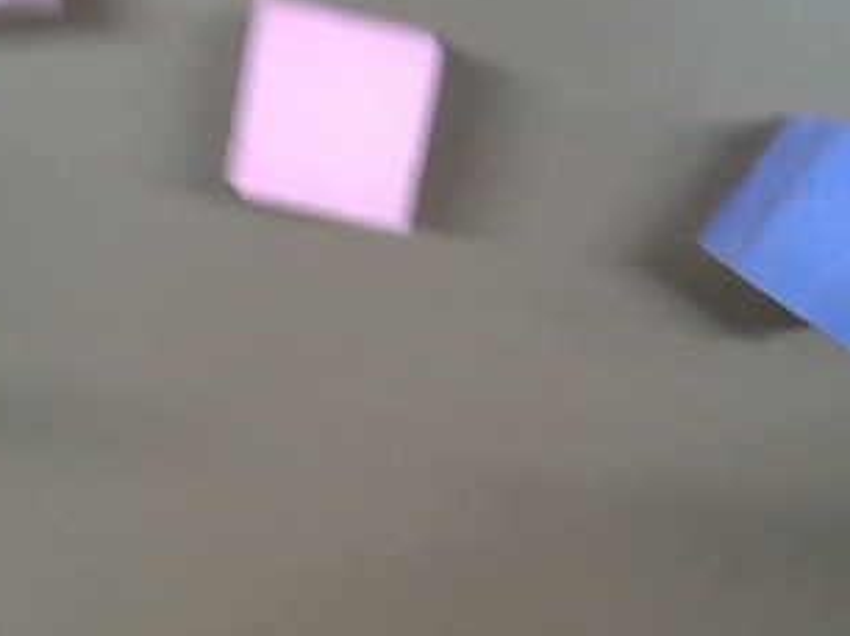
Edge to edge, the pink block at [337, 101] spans 6.4 centimeters.
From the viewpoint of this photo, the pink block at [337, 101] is 35.1 centimeters away.
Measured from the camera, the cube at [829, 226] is 35.5 centimeters away.
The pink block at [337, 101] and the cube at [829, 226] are 16.8 centimeters apart.
